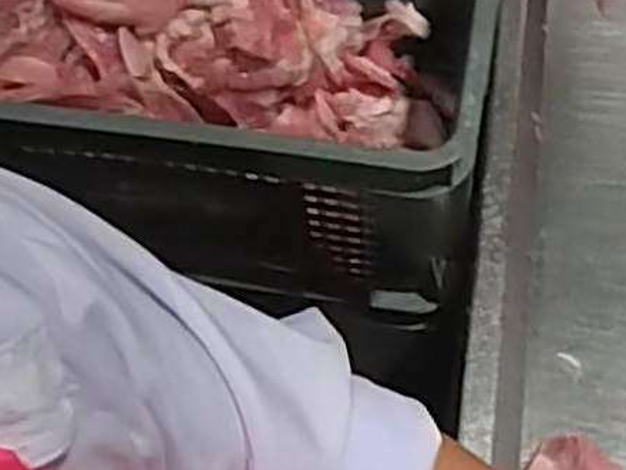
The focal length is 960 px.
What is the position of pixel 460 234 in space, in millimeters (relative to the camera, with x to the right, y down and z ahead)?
(138, -1, 896)

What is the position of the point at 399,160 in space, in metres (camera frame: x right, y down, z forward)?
(0.062, -0.053, 0.685)

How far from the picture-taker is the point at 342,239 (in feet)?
2.699

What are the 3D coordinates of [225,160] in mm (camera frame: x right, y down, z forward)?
(-66, -57, 739)

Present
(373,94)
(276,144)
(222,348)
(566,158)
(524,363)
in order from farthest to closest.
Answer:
(373,94) → (566,158) → (524,363) → (276,144) → (222,348)

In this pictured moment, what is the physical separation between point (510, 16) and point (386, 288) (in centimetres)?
28.3

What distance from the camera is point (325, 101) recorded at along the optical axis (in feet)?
3.057

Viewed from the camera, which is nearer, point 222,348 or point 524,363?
point 222,348

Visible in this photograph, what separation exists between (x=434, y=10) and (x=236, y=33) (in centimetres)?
28.6

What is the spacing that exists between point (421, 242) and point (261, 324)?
1.110 ft

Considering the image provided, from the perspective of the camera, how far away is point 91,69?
2.720ft

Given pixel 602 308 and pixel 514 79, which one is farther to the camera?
pixel 514 79

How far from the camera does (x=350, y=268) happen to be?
0.854 meters

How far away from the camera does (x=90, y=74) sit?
2.737ft

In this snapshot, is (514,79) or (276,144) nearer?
(276,144)

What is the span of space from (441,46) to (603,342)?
37.5cm

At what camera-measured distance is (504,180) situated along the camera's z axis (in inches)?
33.05

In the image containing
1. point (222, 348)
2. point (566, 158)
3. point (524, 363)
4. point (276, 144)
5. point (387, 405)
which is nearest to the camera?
point (222, 348)

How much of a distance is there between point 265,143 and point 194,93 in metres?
0.157

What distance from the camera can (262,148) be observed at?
0.702 meters

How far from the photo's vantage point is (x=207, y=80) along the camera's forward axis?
32.32 inches

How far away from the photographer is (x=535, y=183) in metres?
0.851

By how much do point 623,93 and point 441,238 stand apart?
0.752 feet
